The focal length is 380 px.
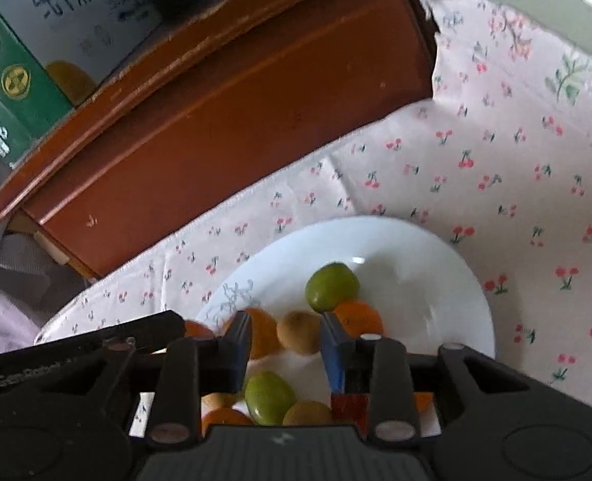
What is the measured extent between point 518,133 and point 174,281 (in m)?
0.32

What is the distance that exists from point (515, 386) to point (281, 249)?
0.733 feet

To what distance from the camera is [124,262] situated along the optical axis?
16.03 inches

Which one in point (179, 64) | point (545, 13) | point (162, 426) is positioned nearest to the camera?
point (162, 426)

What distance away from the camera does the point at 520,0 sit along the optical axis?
0.16 m

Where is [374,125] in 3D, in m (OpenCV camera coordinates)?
(0.071, -0.103, 0.330)

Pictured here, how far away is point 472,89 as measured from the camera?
26.9cm

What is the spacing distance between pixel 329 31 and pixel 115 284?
338 millimetres

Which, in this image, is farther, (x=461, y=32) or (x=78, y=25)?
(x=78, y=25)

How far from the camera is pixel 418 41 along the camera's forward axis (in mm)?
292

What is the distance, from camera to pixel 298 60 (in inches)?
11.40

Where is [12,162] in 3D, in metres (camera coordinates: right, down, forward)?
(-0.276, -0.075, 0.291)

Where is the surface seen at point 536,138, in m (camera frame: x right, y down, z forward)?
(0.164, -0.068, 0.215)

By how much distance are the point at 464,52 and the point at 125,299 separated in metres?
0.39

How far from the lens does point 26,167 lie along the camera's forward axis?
0.944ft

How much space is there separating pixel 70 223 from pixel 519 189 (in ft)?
1.36

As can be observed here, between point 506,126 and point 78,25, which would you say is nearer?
point 506,126

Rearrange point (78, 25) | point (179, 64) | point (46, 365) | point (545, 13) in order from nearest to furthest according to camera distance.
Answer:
point (46, 365), point (545, 13), point (179, 64), point (78, 25)

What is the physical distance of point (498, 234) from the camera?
0.22 m

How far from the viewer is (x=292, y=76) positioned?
29.9 cm

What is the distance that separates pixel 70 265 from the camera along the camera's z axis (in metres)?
0.58

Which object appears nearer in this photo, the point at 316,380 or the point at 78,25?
the point at 316,380
